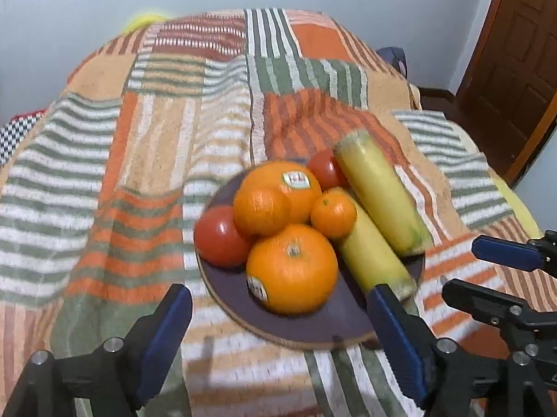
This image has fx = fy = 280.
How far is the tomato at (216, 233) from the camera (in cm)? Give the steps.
Real size: about 4.6 cm
Opposite edges: (204, 212), (237, 267)
Size in the image = sqrt((237 - 204)^2 + (267 - 212)^2) = 64 px
Distance from the camera = focal length * real size / size in the image = 280 * 4.6 / 64 = 20.1 cm
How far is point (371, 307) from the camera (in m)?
0.109
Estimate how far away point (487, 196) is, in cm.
31.1
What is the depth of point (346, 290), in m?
0.210
